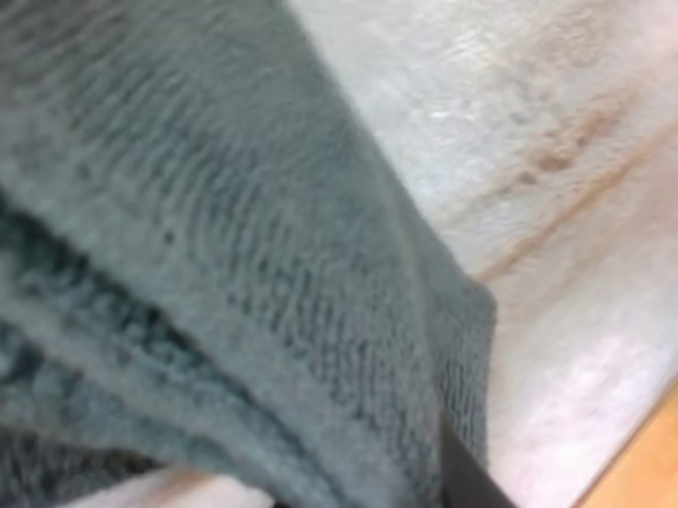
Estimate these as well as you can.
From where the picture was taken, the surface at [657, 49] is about 0.282 m away.
